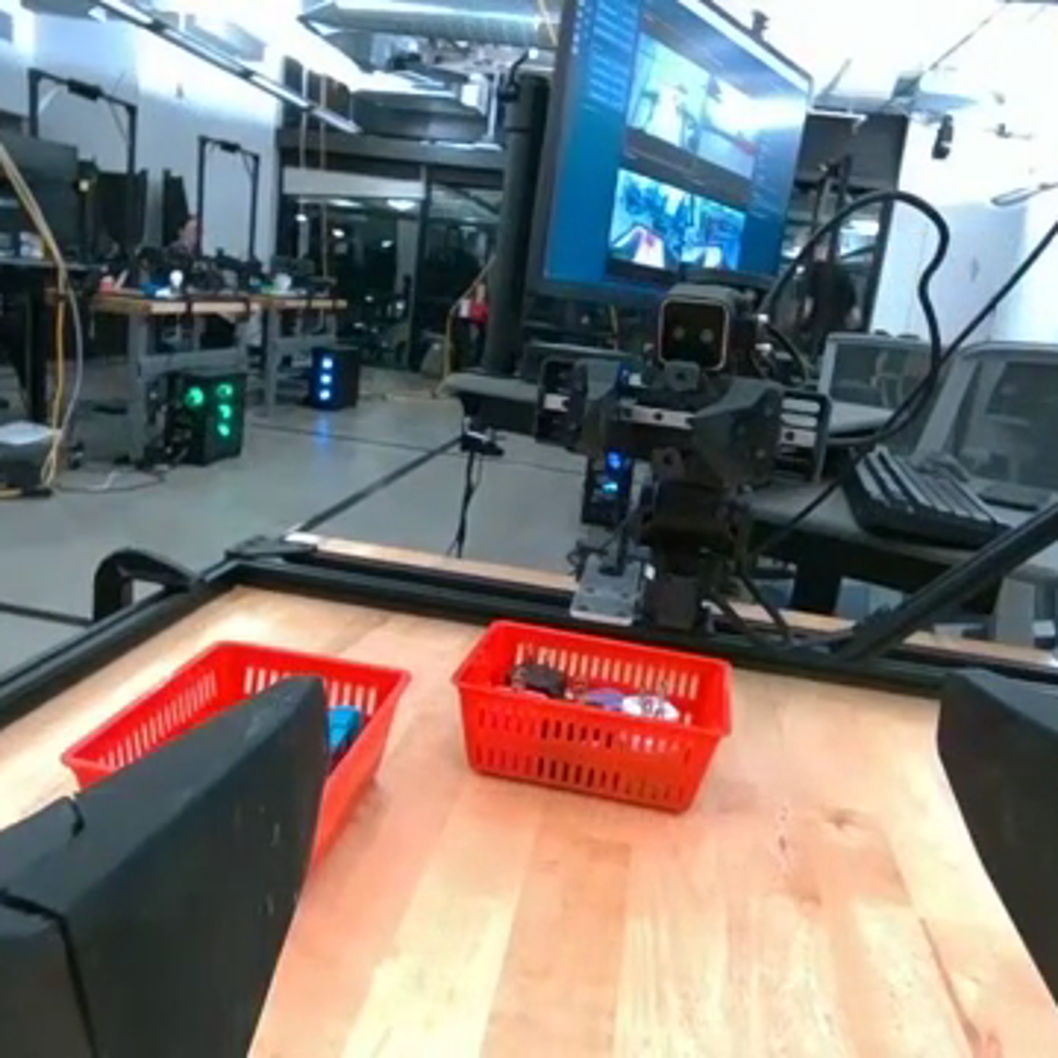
Check whether the width of the red basket at (539, 739) is under 0.11m. no
Is the red basket at (539, 739) or is the display at (674, 89) the farther one from the camera? That would be the display.
